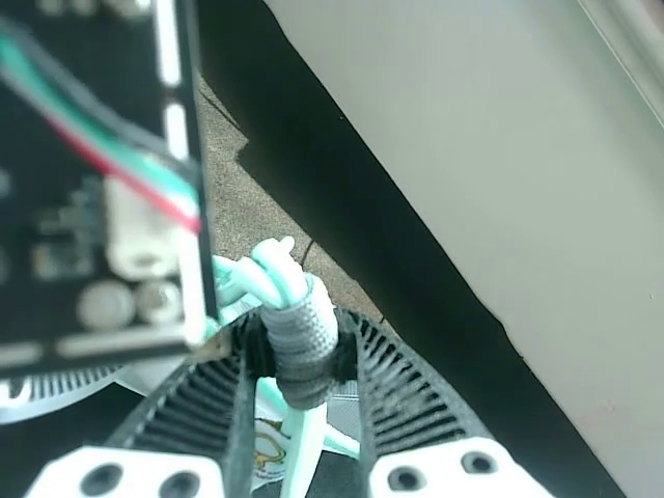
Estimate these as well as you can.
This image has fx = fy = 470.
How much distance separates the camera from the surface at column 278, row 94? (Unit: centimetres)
Approximately 47.8 cm.
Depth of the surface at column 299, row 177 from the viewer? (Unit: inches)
Approximately 17.9 in.
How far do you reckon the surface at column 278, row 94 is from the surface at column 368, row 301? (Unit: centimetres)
Approximately 22.9 cm.
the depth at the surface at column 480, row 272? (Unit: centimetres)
Approximately 50.7 cm.
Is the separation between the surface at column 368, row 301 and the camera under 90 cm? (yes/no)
Yes.
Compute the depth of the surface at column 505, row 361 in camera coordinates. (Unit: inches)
Approximately 19.8 in.
